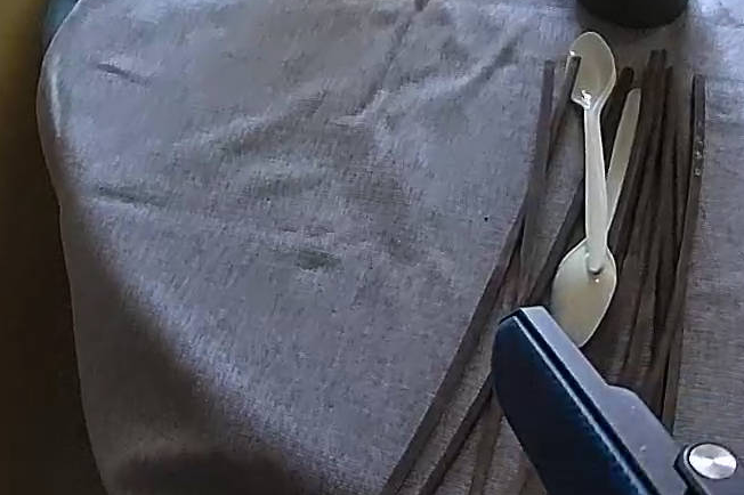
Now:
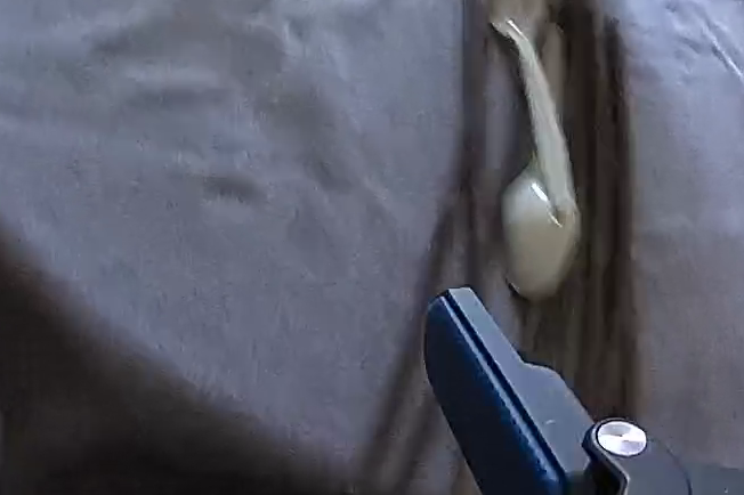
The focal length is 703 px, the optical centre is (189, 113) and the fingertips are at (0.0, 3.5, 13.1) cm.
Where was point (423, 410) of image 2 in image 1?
[449, 451]
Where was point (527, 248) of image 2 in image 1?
[568, 305]
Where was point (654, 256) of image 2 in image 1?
[714, 314]
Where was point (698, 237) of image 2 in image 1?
out of view
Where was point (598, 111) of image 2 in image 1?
[661, 171]
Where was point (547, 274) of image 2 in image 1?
[583, 329]
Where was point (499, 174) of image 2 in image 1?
[555, 242]
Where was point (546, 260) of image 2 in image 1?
[584, 316]
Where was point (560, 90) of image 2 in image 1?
[626, 155]
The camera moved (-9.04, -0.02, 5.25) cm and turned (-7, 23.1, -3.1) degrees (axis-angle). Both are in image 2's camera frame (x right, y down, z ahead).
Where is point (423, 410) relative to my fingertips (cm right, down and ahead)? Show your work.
Same point in image 1: (449, 451)
Lens distortion: significant, but it mostly cancels in the depth
With the camera's turn undone = (449, 451) rotated by (7, -23.1, 3.1) degrees = (135, 340)
Shift in x = 135 − 423 = -288 px
Pixels from centre = 135 − 189 = -54 px
Depth = (focal length × move right − pixels from centre × move ahead) / shift = (703 × (-9.04) − (-54) × 5.25) / (-288) = (-6355.12 − (-283.5)) / (-288) = -6071.62 / (-288) = 21.1 cm
Right of the camera ≈ 7.8 cm
Down from the camera ≈ 9.9 cm
From the fingertips = (right, down, depth) − fingertips = (7.8, 9.9, 21.1) − (0.0, 3.5, 13.1) = (7.8, 6.4, 8.0) cm
If I closed now, would that point be between the fingertips? no
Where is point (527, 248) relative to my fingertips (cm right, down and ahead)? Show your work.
Same point in image 1: (568, 305)
Lens distortion: significant, but it mostly cancels in the depth
With the camera's turn undone = (568, 305) rotated by (7, -23.1, 3.1) degrees = (242, 208)
Shift in x = 242 − 527 = -285 px
Pixels from centre = 242 − 189 = 53 px
Depth = (focal length × move right − pixels from centre × move ahead) / shift = (703 × (-9.04) − 53 × 5.25) / (-285) = (-6355.12 − 278.25) / (-285) = -6633.37 / (-285) = 23.3 cm
Right of the camera ≈ 12.4 cm
Down from the camera ≈ 4.9 cm
From the fingertips = (right, down, depth) − fingertips = (12.4, 4.9, 23.3) − (0.0, 3.5, 13.1) = (12.4, 1.4, 10.2) cm
If I closed now, would that point be between the fingertips? no
